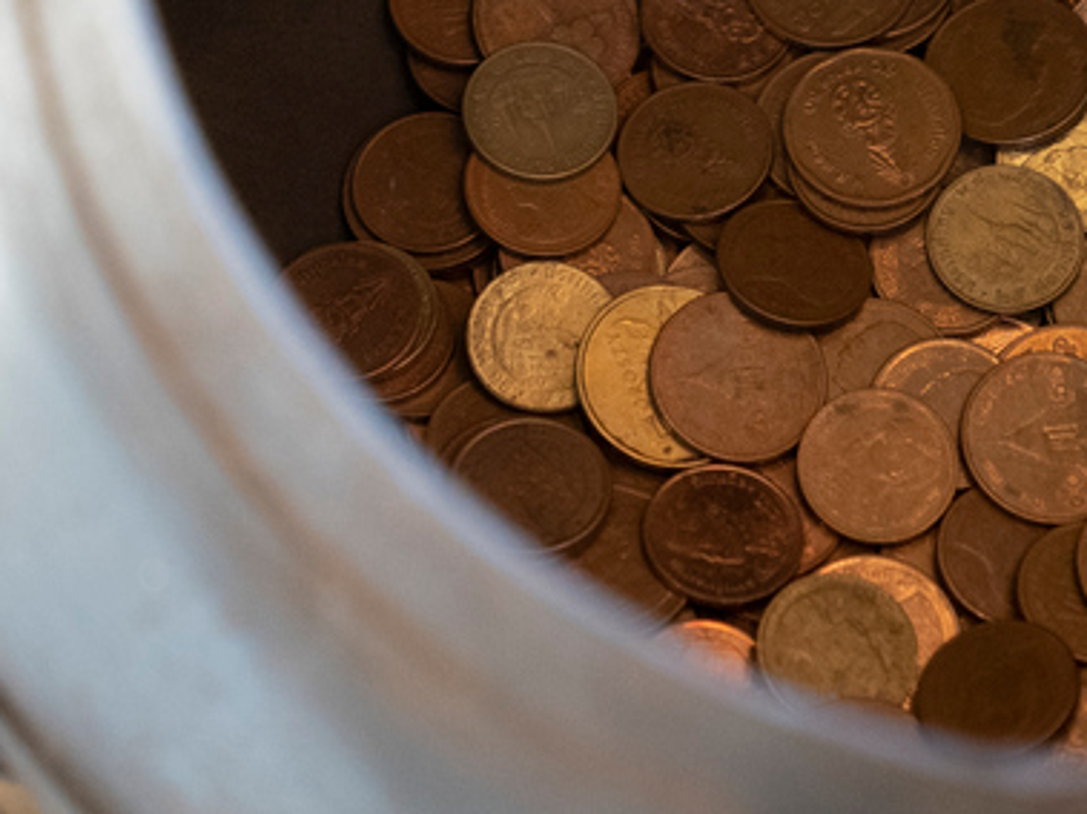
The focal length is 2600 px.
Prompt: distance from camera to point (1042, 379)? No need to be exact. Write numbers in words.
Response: thirty-one centimetres

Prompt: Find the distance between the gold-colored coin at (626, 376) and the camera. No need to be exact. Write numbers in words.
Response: thirty-one centimetres

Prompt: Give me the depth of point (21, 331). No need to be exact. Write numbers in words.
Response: twenty centimetres

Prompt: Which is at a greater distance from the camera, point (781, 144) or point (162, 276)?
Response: point (781, 144)

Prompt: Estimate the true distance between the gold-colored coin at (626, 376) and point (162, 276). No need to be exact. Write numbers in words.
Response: twelve centimetres

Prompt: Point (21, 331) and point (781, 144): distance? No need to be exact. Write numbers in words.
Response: fourteen centimetres

